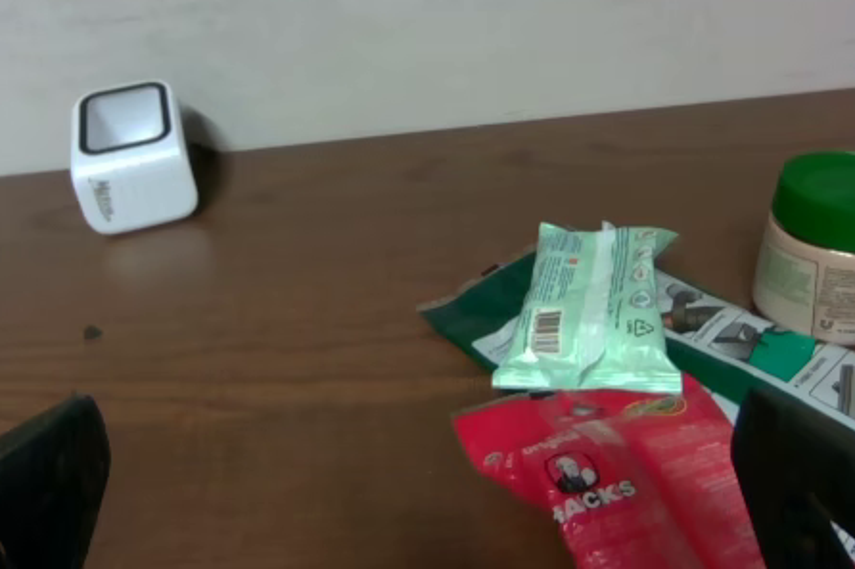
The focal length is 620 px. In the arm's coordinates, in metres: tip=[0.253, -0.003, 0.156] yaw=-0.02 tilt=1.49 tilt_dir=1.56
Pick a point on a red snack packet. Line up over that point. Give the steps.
Red snack packet: at (614, 456)
Where the gripper would land: below the picture
Offset right in the picture ≈ 0.059 m
Offset up in the picture ≈ 0.089 m
Picture right, in the arm's axes = (cos(yaw), sin(yaw)) = (cos(-0.02), sin(-0.02)) = (1.000, -0.020)
Picture up, in the arm's axes = (-sin(yaw), cos(yaw)) = (0.020, 1.000)
Move = offset right × picture right + offset up × picture up = 0.059 × (1.000, -0.020) + 0.089 × (0.020, 1.000) = (0.061, 0.088) m
New position = tip + move = (0.253, -0.003) + (0.061, 0.088) = (0.314, 0.085) m
Distance to move = √(0.061² + 0.088²) = 0.107 m
Lined up to begin with (within 0.02 m)? 0.107 ≥ 0.02, so no
